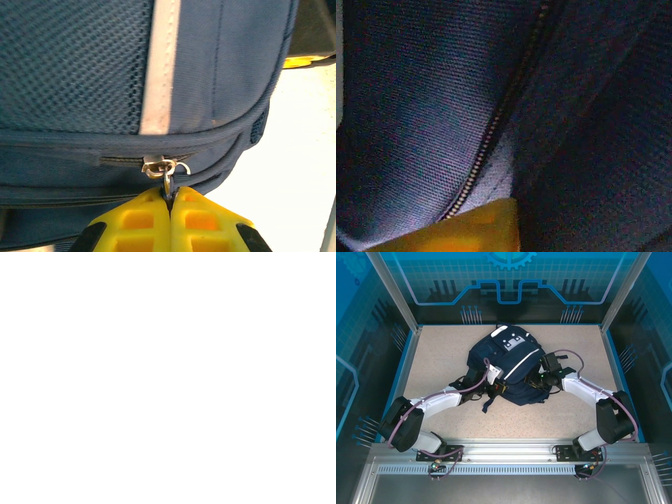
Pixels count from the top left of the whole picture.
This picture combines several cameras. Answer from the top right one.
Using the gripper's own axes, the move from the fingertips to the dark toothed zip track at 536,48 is 0.6 cm left, 4.2 cm up and 0.6 cm forward.
